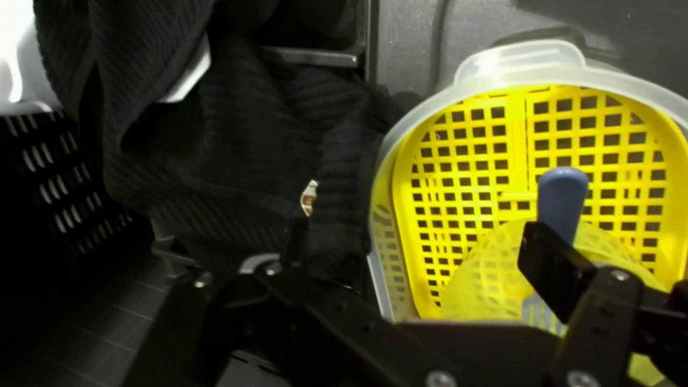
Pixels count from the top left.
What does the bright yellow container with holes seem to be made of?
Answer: Plastic
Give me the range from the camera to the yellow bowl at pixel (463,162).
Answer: Approximately 219 millimetres
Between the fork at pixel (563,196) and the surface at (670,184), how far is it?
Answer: Approximately 72 millimetres
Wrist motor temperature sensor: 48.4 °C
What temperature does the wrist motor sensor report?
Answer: The wrist motor sensor reports 48.4 °C.
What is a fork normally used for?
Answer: Eating food
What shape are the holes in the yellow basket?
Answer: Square or rectangular
